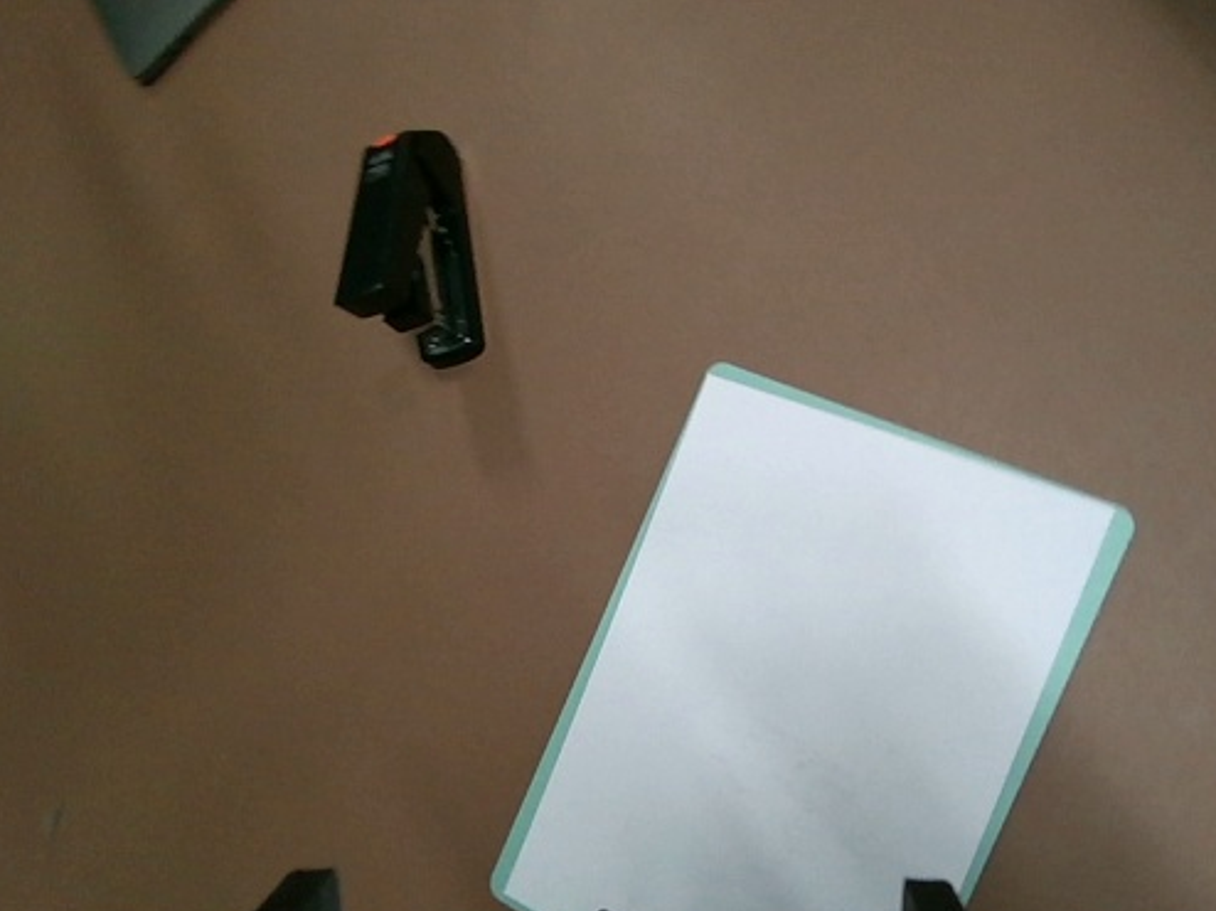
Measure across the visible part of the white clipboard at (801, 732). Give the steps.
Actual size ≈ 21.9 cm
Edges: (594, 640), (1001, 821)
Size in pixels = √((1001 - 594)² + (821 - 640)²) = 445 px
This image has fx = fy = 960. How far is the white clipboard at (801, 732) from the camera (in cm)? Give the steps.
Distance from the camera = focal length × actual size / size in pixels = 960 × 21.9 / 445 = 47.2 cm
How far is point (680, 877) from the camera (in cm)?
47.5
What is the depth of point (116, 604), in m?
0.63
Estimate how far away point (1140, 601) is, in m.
0.42
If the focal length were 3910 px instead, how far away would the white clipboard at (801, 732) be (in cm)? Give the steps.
Distance from the camera = focal length × actual size / size in pixels = 3910 × 21.9 / 445 = 192.4 cm
